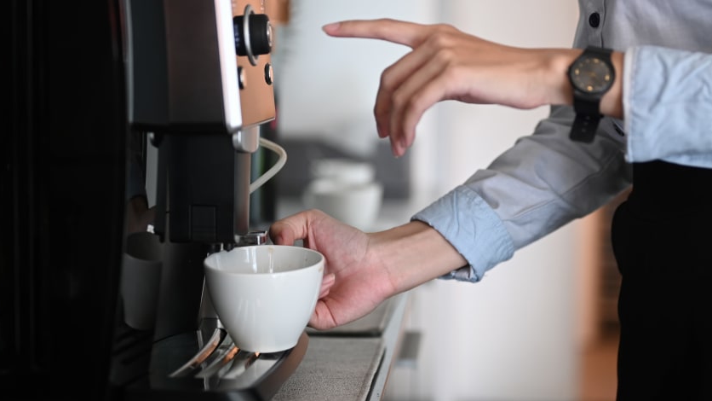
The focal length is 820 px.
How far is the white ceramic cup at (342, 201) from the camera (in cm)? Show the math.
Endpoints: (309, 183), (379, 211)
Actual span ≈ 15.5 cm
Span in pixels = √((379 - 309)² + (211 - 183)²) = 75 px
Depth = focal length · actual span / span in pixels = 820 · 15.5 / 75 = 169.5 cm
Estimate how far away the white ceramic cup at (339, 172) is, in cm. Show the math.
Endpoints: (310, 166), (375, 174)
Actual span ≈ 17.7 cm
Span in pixels = √((375 - 310)² + (174 - 166)²) = 65 px
Depth = focal length · actual span / span in pixels = 820 · 17.7 / 65 = 223.3 cm
